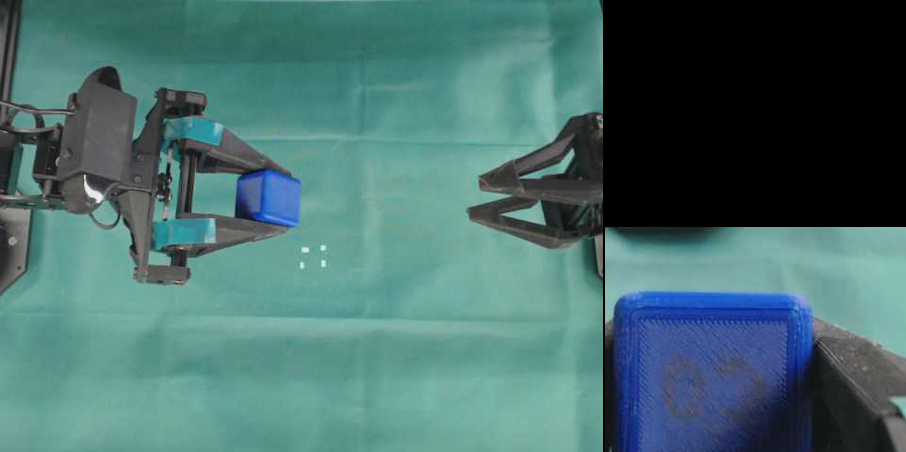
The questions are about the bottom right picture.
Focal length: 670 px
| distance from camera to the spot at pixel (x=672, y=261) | 604 mm |
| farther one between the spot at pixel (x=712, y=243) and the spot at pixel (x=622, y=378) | the spot at pixel (x=712, y=243) |
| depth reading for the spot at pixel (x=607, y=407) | 150 mm |
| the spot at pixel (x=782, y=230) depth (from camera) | 638 mm |
